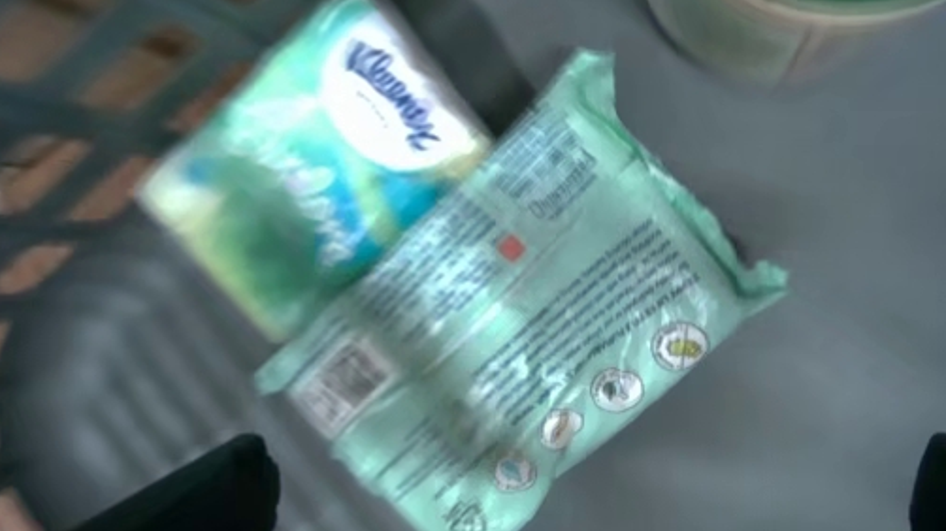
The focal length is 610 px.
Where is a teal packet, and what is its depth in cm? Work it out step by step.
Location: (343, 140)
Endpoints: (205, 268), (428, 57)
Size in the image = sqrt((428 - 205)^2 + (268 - 57)^2) = 307 px
True size: about 7.6 cm
Depth = focal length * true size / size in the image = 610 * 7.6 / 307 = 15.1 cm
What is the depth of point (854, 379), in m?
0.164
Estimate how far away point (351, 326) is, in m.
0.150
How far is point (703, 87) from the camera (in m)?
0.161
